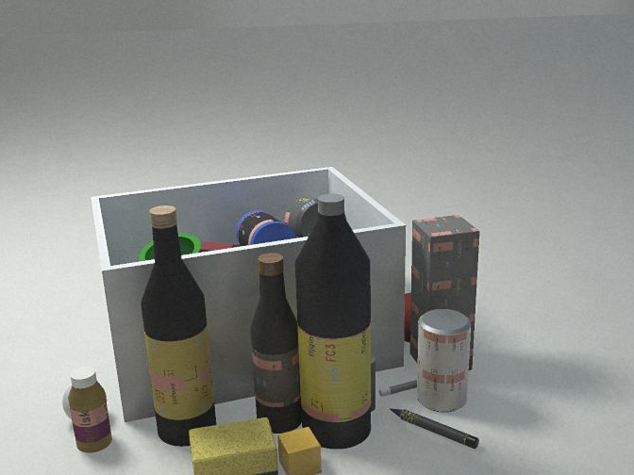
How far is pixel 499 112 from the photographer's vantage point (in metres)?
2.577

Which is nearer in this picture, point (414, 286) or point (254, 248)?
point (254, 248)

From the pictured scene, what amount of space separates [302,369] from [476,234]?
0.298 m

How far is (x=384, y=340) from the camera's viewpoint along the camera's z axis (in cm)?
107.0

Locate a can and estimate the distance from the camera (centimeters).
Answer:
[442,360], 95.6 centimeters

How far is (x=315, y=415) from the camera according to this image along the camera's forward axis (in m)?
0.915

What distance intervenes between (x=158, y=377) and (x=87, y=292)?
19.99 inches

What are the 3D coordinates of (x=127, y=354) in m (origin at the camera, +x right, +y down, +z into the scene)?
(-0.241, 0.150, 0.952)

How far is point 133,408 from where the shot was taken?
98.2 centimetres

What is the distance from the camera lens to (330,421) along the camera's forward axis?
909 millimetres

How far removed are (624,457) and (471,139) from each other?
4.860 ft

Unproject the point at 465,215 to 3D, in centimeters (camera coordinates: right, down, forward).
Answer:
(32.7, -4.9, 166.6)

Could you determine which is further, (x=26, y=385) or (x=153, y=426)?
(x=26, y=385)

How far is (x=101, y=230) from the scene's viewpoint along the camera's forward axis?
1.030 m

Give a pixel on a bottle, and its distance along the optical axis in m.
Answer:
(176, 337), 0.879 m

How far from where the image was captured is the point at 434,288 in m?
1.018

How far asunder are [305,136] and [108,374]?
1399 millimetres

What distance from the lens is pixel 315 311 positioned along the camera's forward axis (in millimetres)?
859

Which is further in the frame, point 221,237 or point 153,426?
point 221,237
